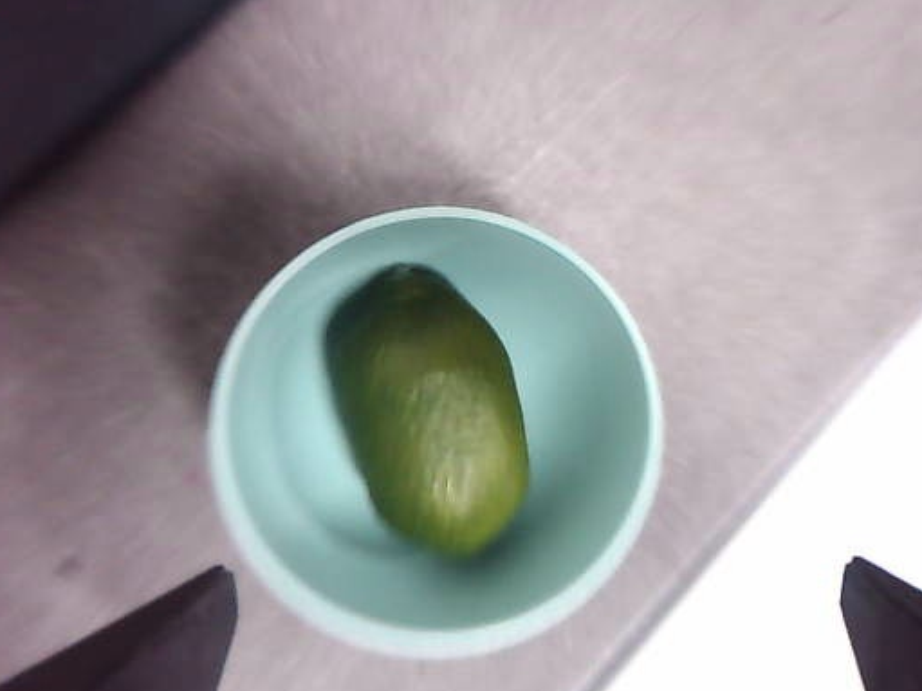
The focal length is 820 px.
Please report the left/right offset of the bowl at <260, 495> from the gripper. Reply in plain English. Close to 78 mm to the left.
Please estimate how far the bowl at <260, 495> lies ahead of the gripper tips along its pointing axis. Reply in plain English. Close to 94 mm.
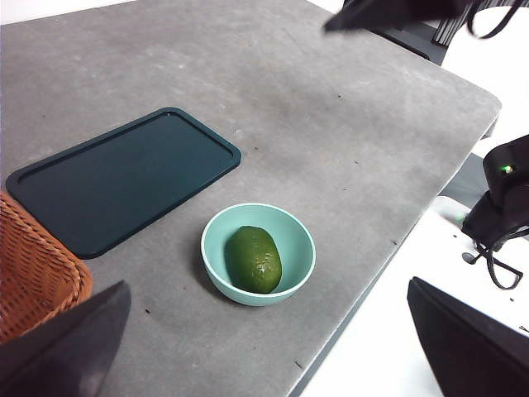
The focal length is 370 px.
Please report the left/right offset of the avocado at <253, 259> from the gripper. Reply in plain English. Close to 19 mm to the left.
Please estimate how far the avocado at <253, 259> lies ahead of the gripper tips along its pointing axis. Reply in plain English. Close to 238 mm.
